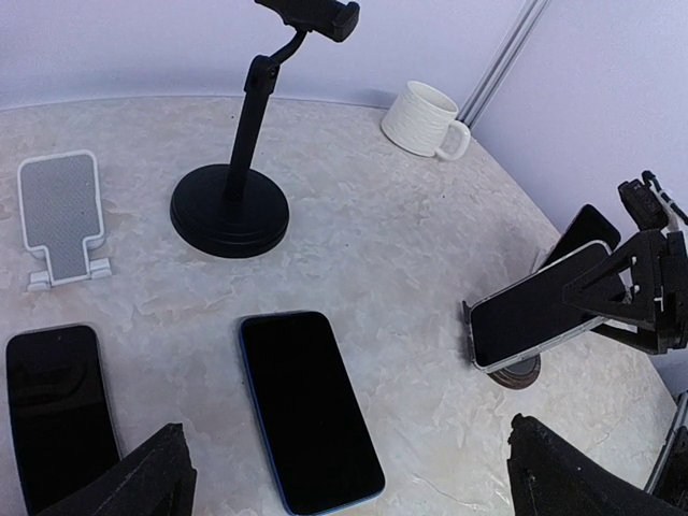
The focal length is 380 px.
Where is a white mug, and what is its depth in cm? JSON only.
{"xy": [425, 118], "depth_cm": 51.4}
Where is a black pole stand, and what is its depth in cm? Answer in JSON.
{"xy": [230, 209], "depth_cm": 32.1}
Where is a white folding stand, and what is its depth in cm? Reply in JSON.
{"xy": [62, 215], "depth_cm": 22.3}
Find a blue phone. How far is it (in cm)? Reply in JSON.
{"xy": [309, 409], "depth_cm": 24.3}
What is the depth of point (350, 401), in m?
0.257
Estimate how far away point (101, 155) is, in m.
0.327
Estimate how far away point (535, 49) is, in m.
0.630
